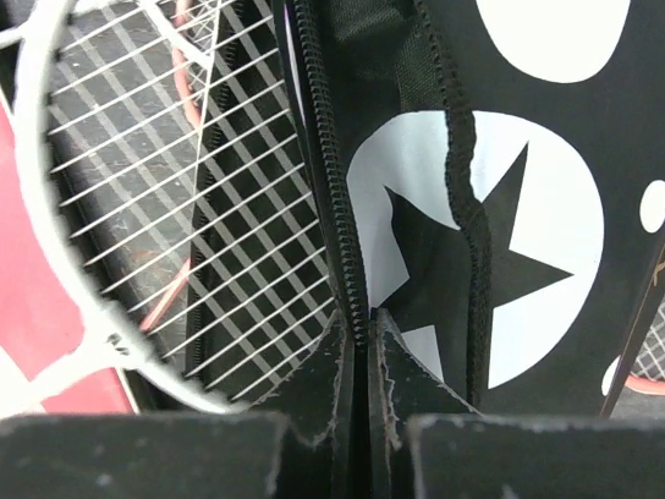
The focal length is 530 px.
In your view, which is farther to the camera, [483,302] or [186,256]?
[186,256]

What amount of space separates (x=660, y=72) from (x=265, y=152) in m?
0.18

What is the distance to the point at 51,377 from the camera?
0.29 meters

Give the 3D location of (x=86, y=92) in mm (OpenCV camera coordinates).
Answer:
(-138, -88, 308)

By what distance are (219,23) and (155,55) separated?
1.64 inches

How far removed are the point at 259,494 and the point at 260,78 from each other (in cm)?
27.5

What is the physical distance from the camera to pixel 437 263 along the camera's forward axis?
0.527 ft

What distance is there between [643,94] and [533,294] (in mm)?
79

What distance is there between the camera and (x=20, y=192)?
29.7 cm

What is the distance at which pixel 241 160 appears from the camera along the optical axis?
0.28 meters

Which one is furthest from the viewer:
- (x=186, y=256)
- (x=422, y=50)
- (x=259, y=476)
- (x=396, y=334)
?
(x=186, y=256)

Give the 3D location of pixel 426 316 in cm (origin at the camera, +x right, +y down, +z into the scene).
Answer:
(2.9, 2.1, 16.2)

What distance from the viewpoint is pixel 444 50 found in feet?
0.49

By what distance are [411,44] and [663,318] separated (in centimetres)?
24.5

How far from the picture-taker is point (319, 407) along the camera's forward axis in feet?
0.26

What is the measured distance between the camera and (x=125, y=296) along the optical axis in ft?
1.01

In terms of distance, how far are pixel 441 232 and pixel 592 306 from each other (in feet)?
0.25

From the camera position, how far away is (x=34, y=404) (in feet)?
0.94

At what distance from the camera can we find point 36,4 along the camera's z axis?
0.31 m

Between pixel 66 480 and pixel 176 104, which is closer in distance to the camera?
pixel 66 480

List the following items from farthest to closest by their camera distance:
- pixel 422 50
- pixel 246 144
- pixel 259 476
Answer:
pixel 246 144, pixel 422 50, pixel 259 476

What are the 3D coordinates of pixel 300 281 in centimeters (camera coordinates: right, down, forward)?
(-1.6, 1.7, 27.6)
